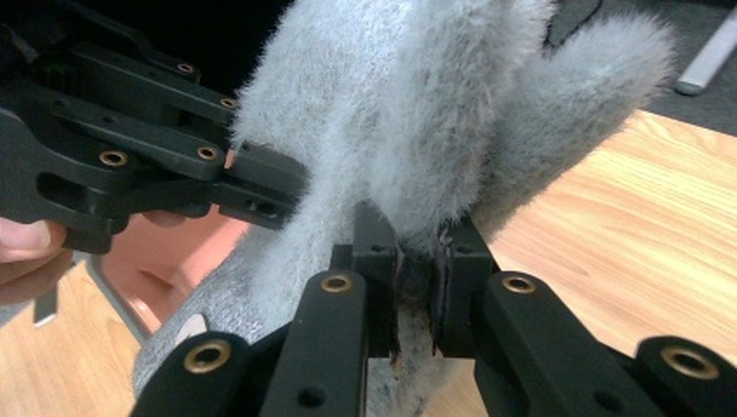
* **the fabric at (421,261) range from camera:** 9.3cm
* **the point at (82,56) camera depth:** 11.6cm
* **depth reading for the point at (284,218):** 12.9cm
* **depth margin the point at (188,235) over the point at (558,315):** 30.1cm
